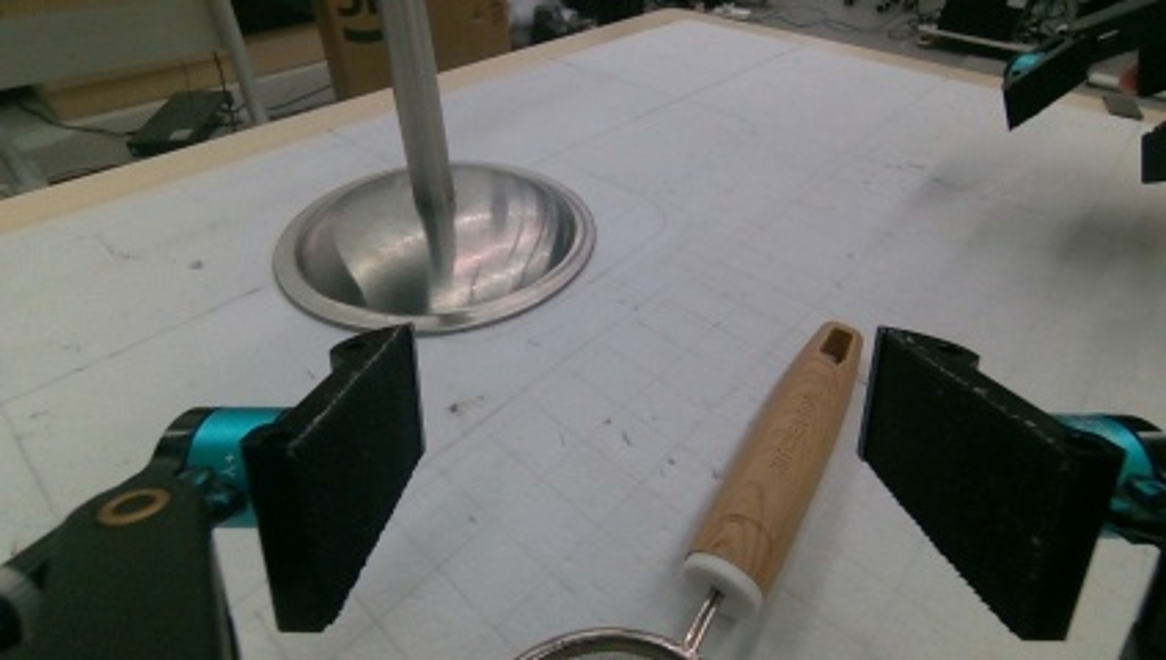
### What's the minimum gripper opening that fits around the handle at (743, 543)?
My estimate is 2.1 cm.

